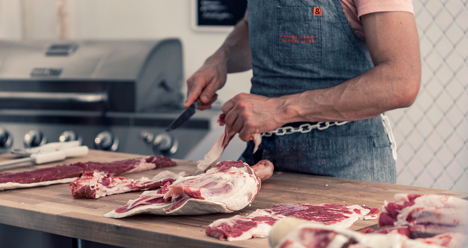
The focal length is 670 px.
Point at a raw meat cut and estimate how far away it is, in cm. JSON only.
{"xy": [284, 210], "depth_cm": 134.7}
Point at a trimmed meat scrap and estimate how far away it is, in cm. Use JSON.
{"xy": [116, 183], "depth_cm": 152.2}
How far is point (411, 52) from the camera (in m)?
1.456
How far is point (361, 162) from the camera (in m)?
1.657
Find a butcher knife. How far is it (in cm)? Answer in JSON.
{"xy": [183, 116], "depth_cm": 177.4}
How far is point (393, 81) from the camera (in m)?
1.443
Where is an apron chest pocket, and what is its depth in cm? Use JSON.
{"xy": [298, 35], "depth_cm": 165.3}
